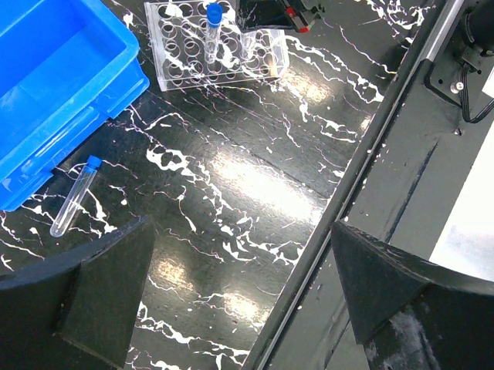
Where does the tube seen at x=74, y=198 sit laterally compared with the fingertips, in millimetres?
left: 173

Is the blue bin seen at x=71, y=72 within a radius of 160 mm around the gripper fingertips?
No

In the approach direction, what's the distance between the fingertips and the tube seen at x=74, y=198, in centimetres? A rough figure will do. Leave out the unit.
10

